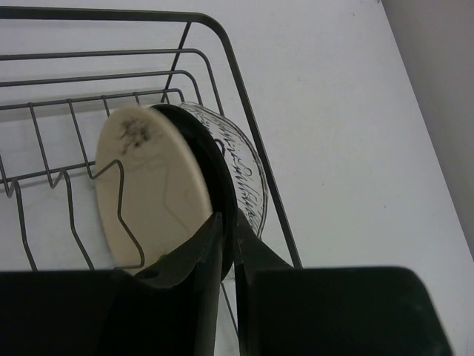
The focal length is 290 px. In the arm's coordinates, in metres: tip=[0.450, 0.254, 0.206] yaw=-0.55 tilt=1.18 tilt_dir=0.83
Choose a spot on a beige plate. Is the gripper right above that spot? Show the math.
Beige plate: at (165, 200)
Where the gripper would land: (166, 239)
Gap right in the image ≈ -0.024 m
Gap up in the image ≈ 0.016 m
Image right, in the arm's axes = (cos(yaw), sin(yaw)) = (cos(-0.55), sin(-0.55)) = (0.853, -0.523)
Image up, in the arm's axes = (-sin(yaw), cos(yaw)) = (0.523, 0.853)
Move = gap right × image right + gap up × image up = -0.024 × (0.853, -0.523) + 0.016 × (0.523, 0.853) = (-0.012, 0.026) m
Goal = tip + move = (0.450, 0.254) + (-0.012, 0.026) = (0.438, 0.280) m
Length of the move = √((-0.012)² + 0.026²) = 0.029 m
Lined up (within 0.02 m)? 0.029 ≥ 0.02, so no
